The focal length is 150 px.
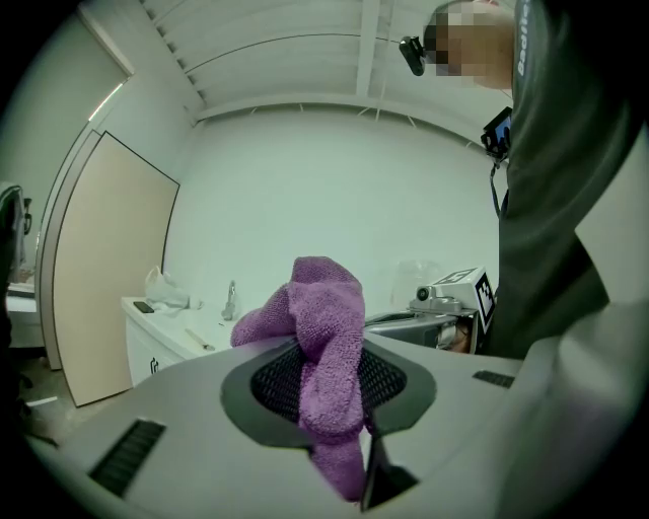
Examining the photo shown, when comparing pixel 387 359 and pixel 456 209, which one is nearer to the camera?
pixel 387 359

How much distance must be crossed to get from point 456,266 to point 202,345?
5.667 ft

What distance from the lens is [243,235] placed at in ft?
3.308

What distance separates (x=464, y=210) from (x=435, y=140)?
2.581 feet

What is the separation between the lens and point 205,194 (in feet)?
3.583

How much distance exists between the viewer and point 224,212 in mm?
1048

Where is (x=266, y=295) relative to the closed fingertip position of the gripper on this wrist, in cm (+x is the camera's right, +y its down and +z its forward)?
(-38.5, 18.3, 82.5)

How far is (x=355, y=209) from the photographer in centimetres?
99.9

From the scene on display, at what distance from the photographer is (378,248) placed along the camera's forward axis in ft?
3.117

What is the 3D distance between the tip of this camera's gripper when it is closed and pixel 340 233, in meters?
0.898

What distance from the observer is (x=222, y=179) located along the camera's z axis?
43.41 inches

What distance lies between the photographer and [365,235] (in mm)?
967

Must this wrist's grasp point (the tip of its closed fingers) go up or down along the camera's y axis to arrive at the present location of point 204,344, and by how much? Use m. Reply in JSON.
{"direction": "down", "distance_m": 0.438}

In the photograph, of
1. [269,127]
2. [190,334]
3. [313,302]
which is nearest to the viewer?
[313,302]

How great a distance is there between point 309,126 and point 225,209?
1062 millimetres

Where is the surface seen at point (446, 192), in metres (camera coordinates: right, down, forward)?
(0.994, -0.547, 0.998)

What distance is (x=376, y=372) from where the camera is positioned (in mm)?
66

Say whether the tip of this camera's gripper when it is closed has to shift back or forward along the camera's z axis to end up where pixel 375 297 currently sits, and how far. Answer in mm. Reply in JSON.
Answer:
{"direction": "forward", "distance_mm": 791}

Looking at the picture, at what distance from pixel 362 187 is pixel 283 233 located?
0.649 m

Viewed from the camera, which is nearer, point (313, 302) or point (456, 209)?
point (313, 302)

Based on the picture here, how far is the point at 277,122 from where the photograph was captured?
3.894 ft

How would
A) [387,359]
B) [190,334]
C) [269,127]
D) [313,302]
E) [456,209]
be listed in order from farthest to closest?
1. [269,127]
2. [456,209]
3. [190,334]
4. [313,302]
5. [387,359]

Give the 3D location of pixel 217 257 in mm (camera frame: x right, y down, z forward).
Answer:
(-789, -7, 993)

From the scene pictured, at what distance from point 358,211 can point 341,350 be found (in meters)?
1.019

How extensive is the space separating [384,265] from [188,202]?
1.753 m

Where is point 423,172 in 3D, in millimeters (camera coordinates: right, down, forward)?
(806, -707, 1031)

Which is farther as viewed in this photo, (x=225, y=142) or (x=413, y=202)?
(x=225, y=142)
